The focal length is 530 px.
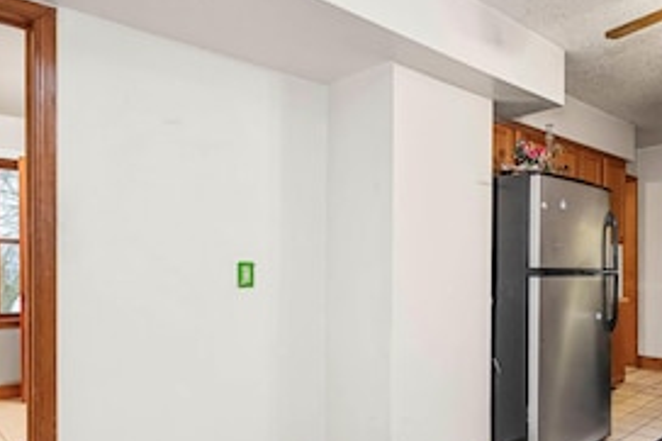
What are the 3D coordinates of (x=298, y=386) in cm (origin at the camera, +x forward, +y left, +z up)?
(301, 11, -89)

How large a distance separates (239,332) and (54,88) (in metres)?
1.24

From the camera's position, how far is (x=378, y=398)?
8.78 ft

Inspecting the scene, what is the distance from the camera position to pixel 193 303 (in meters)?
2.77

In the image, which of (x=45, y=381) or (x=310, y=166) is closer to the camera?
(x=45, y=381)

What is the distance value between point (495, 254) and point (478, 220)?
0.88ft

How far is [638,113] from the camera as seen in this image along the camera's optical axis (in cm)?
425

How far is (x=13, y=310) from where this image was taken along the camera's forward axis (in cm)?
578

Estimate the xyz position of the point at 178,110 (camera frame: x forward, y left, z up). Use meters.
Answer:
(2.78, 0.59, 0.48)

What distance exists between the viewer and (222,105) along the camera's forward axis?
2.87 meters

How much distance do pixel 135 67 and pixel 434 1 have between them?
1.31 metres

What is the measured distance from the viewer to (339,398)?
2964 millimetres

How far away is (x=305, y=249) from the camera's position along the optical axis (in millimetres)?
3077

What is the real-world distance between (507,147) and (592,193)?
73 cm

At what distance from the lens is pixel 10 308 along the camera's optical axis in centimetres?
575

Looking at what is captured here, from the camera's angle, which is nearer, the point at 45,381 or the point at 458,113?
the point at 45,381

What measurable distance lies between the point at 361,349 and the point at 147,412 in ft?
3.09

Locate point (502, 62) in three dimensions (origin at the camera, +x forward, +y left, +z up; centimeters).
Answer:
(275, -93, 85)

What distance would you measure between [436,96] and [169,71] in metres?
1.22

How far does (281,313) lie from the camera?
9.80 feet
